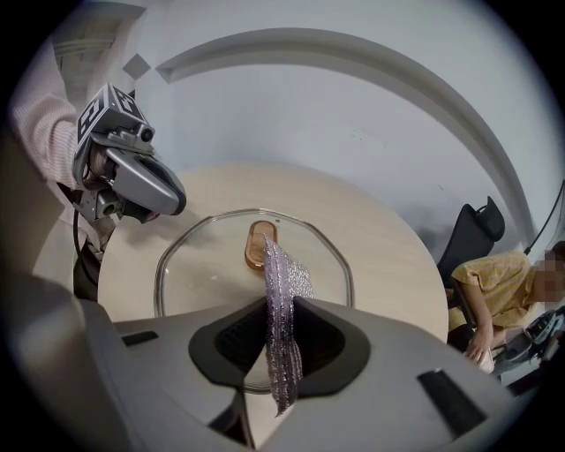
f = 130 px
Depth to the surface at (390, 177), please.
26.7 inches

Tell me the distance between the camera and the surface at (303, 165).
31.8 inches

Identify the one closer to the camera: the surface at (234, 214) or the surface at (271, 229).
the surface at (271, 229)

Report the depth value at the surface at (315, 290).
7.6 inches

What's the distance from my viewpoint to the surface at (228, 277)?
7.2 inches

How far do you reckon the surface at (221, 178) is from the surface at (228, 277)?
15.1 inches

